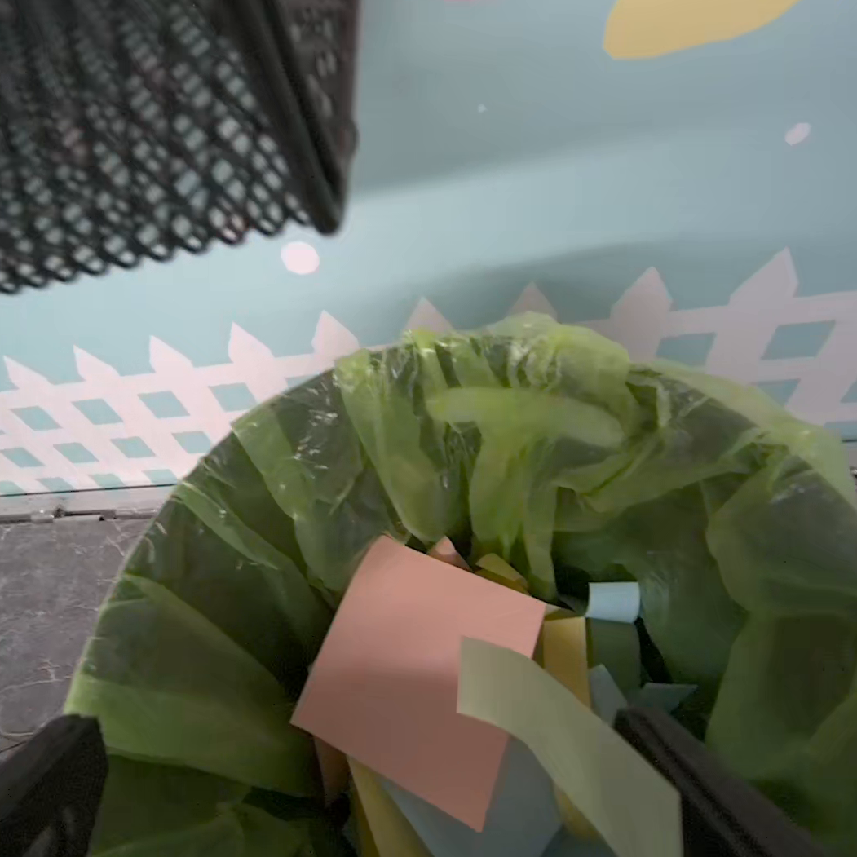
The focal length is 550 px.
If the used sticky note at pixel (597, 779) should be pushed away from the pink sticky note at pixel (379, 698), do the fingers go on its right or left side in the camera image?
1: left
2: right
1
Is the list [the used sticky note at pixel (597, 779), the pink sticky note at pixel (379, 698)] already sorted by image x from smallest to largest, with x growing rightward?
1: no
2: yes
1
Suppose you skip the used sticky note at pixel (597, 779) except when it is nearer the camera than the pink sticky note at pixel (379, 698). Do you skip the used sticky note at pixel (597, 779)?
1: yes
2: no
2
